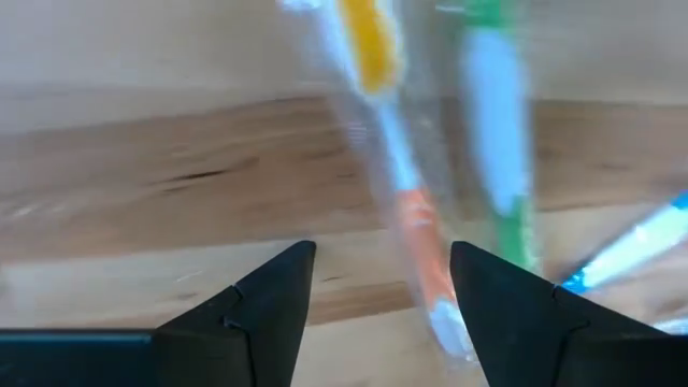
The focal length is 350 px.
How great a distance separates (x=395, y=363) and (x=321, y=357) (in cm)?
3.4

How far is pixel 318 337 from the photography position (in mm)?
115

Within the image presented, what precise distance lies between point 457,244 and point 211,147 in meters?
0.068

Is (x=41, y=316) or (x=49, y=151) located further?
(x=41, y=316)

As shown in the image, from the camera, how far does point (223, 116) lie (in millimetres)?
69

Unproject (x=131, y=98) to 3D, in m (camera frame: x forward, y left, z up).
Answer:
(0.062, 0.039, 0.018)

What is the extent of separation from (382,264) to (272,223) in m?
0.037

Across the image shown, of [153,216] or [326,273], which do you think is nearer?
[153,216]

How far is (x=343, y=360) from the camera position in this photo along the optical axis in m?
0.127

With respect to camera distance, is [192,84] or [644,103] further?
[644,103]

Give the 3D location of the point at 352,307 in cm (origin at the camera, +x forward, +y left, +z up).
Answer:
(11.1, -0.2, -3.5)

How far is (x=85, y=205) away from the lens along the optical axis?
7.0 cm

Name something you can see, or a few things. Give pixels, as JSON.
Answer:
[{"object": "orange-green brush", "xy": [414, 215]}]

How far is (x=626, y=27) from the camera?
0.085m

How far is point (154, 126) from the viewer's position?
6.6 centimetres

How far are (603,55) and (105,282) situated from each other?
13.6cm

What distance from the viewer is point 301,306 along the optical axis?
3.58 inches

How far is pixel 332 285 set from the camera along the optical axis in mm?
103
